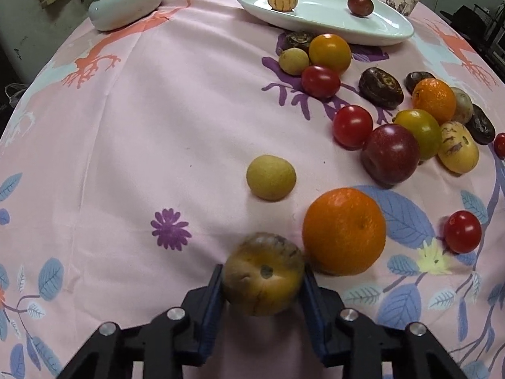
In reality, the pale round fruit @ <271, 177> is 1.1 inches wide.
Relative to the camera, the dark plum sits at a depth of 4.8 inches.
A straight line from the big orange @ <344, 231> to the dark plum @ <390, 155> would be 2.4 inches long.
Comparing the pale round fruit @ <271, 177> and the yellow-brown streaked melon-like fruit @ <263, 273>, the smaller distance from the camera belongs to the yellow-brown streaked melon-like fruit.
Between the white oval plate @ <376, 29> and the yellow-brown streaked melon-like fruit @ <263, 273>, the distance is 14.3 inches.
